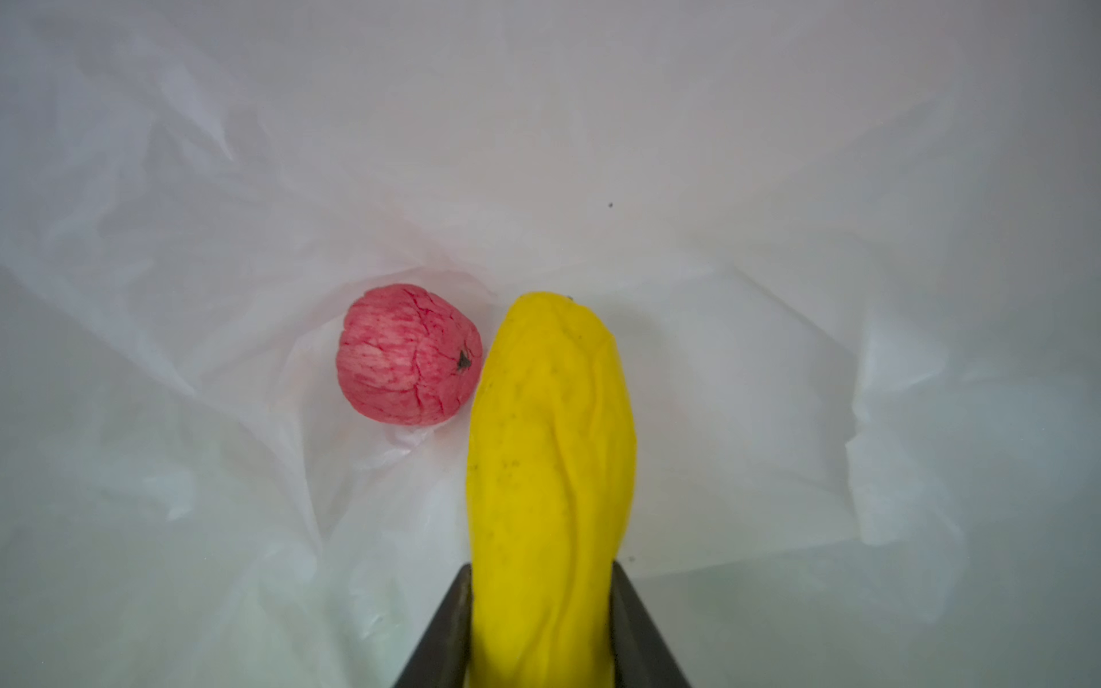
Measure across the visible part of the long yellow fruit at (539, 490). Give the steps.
True size: about 3.8 cm
Endpoints: (467, 490), (632, 490)
Size in pixels = 632 - 467 = 165 px
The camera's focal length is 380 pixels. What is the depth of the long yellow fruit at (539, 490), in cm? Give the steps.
Distance from the camera = focal length * true size / size in pixels = 380 * 3.8 / 165 = 8.8 cm
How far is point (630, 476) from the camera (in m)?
0.093
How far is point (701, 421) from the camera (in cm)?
18.5
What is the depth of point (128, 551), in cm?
21.2
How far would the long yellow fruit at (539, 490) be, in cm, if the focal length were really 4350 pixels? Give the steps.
Distance from the camera = focal length * true size / size in pixels = 4350 * 3.8 / 165 = 100.2 cm
